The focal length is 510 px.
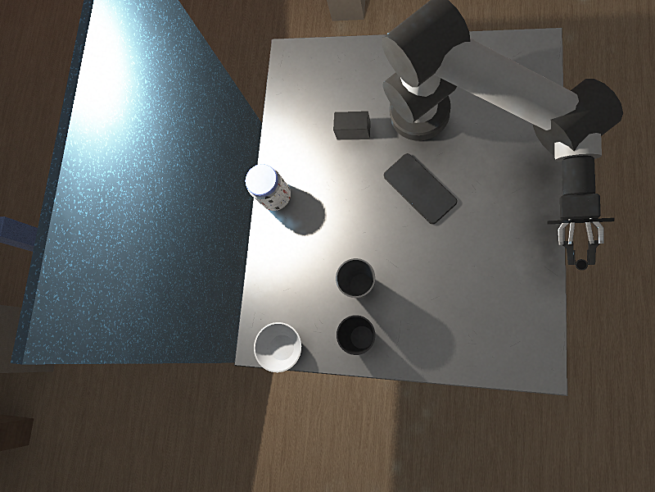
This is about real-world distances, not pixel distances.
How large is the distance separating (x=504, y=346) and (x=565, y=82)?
149.6 centimetres

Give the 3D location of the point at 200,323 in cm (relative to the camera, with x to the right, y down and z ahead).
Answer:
(-33.5, 20.3, 134.9)

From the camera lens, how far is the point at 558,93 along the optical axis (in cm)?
88.8

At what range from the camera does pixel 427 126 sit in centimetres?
110.6

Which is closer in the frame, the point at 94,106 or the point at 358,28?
the point at 94,106

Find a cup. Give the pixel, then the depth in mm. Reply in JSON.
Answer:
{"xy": [355, 334], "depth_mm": 1068}

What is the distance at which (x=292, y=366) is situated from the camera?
1043 mm

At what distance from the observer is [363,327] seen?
1.068 meters

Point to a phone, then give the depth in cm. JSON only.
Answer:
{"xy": [420, 189], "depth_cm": 110.6}

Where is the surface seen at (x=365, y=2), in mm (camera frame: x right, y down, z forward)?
(172, -1103, 2324)

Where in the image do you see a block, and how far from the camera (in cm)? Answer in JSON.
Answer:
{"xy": [351, 125], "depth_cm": 111.8}

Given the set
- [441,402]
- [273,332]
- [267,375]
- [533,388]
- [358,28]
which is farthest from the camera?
[358,28]

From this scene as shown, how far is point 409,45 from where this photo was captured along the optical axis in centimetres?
82.2

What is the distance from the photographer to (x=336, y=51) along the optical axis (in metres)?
1.226

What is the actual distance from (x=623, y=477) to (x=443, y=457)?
23.51 inches

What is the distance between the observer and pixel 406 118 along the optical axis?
3.475 ft

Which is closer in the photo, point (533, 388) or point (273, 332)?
point (533, 388)

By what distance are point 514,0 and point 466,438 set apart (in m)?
1.800

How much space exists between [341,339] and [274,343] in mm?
173

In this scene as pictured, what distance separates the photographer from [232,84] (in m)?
1.495
